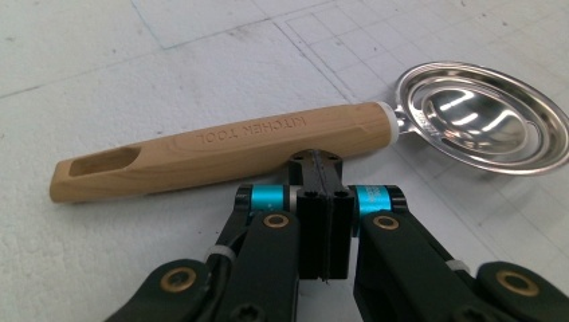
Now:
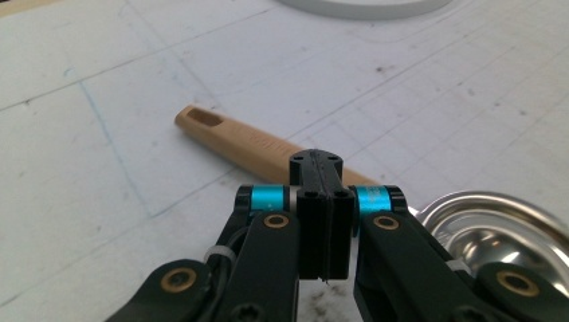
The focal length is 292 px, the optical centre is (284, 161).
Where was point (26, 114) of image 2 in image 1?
out of view
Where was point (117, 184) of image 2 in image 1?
[131, 21]
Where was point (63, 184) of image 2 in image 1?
[78, 14]
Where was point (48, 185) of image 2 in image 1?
[64, 13]
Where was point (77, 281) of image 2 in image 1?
[93, 82]
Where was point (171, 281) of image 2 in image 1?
on the gripper
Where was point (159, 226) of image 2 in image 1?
[170, 54]
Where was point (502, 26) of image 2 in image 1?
out of view
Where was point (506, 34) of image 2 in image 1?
out of view
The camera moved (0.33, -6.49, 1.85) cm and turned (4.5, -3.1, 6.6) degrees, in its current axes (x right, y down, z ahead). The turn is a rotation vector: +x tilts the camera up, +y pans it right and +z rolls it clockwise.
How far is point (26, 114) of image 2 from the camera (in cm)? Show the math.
In image 1: out of view, so can't triangulate
Estimated depth ≈ 17.7 cm
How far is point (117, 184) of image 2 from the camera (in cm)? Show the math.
In image 1: (131, 21)
Lens distortion: small
With the camera's turn undone = (131, 21) rotated by (-4.5, 3.1, -6.6) degrees = (142, 68)
Shift in y = 68 − 184 = -116 px
Pixels from centre = 68 − 161 = -93 px
Depth = (focal length × move down − pixels from centre × move ahead) ÷ shift = (292 × (-6.49) − (-93) × 1.85) ÷ (-116) = (-1895.08 − (-172.05)) ÷ (-116) = -1723.03 ÷ (-116) = 14.9 cm
